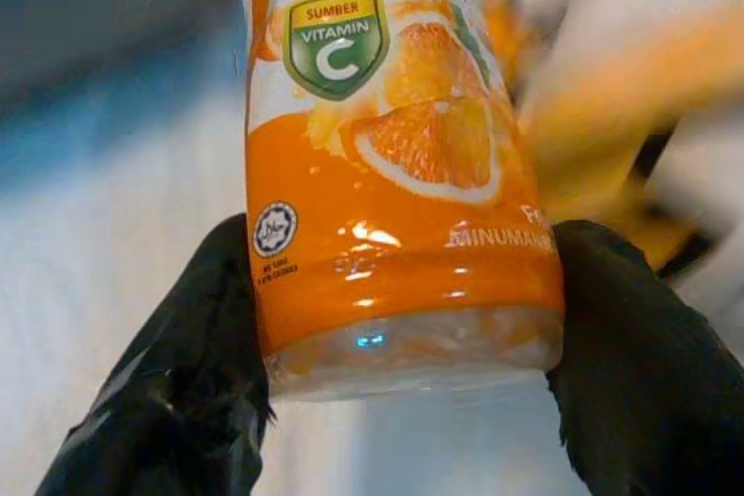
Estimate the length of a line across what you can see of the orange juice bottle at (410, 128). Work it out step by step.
True size ≈ 4.4 cm
Edges: (247, 141), (514, 120)
Size in pixels = sqrt((514 - 247)^2 + (141 - 120)^2) = 268 px
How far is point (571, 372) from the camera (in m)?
0.08
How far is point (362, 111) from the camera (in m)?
0.08
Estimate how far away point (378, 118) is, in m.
0.08
